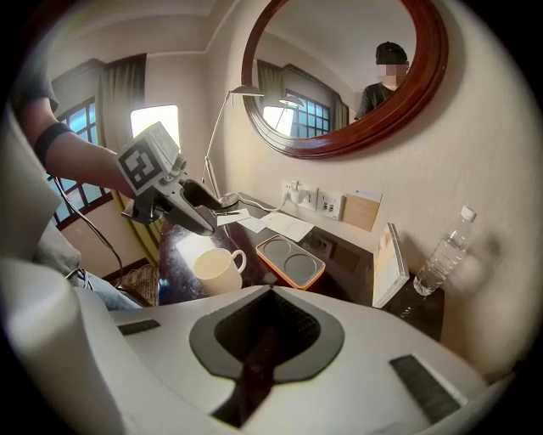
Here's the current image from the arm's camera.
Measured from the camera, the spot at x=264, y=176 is 25.5 inches away.
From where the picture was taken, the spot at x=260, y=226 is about 19.7 inches away.
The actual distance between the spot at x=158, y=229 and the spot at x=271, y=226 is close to 52.6 inches.
